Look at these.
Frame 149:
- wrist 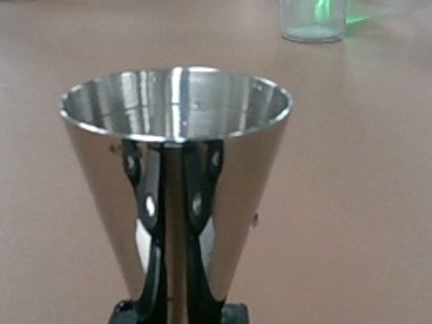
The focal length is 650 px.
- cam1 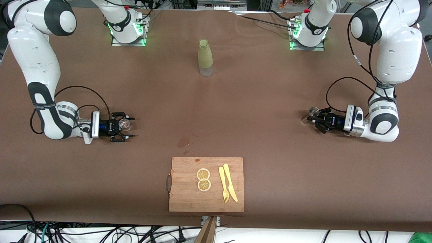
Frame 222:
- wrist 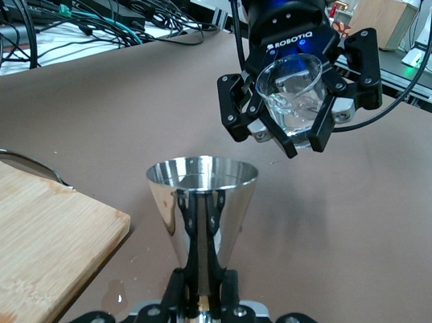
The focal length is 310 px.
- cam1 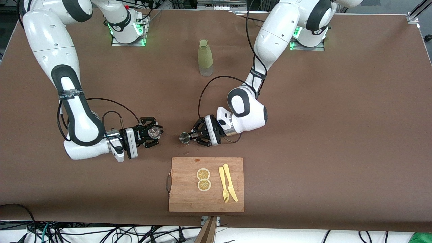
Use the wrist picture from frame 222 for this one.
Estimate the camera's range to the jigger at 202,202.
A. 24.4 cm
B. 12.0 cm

B

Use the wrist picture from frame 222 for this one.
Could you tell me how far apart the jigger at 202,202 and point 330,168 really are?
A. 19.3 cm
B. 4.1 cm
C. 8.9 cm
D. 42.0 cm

D

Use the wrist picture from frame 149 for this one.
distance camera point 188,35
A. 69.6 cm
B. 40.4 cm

A

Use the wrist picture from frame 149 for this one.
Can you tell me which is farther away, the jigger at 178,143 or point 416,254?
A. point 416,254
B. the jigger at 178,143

A

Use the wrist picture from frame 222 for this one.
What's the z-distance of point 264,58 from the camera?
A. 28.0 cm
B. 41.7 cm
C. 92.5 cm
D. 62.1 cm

A

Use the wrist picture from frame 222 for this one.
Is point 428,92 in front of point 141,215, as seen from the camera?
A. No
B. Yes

A

